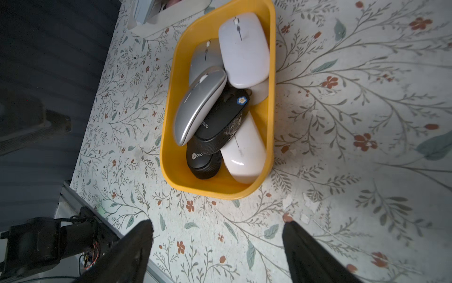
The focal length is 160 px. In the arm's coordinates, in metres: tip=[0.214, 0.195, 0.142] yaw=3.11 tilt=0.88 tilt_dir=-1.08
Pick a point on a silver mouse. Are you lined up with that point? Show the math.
Silver mouse: at (198, 107)
Spot straight below the gripper: (273, 206)
Gap right in the image ~ -0.057 m
Gap up in the image ~ 0.106 m
Image right, in the arm's axes = (cos(yaw), sin(yaw)) = (cos(3.11), sin(3.11)) = (-1.000, 0.032)
Image up, in the arm's axes = (-sin(yaw), cos(yaw)) = (-0.032, -1.000)
Move = gap right * image right + gap up * image up = -0.057 * (-1.000, 0.032) + 0.106 * (-0.032, -1.000) = (0.054, -0.108) m
New position = tip + move = (0.214, 0.195) + (0.054, -0.108) = (0.268, 0.087) m
Distance to move = sqrt(0.054**2 + (-0.108)**2) = 0.121 m
Lined up (within 0.02 m)? 0.121 >= 0.02, so no
